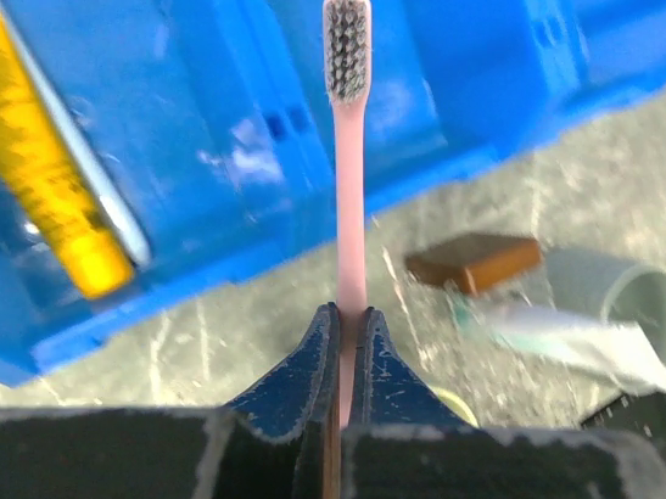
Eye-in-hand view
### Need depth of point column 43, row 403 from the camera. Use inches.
Around 12.1 inches.

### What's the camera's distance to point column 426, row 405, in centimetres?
Around 7.9 centimetres.

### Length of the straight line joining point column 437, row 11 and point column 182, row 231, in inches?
Around 8.2 inches.

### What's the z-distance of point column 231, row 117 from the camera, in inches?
Around 10.4 inches.

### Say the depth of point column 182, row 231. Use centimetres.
Around 32.1 centimetres.

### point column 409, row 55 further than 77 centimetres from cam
No.

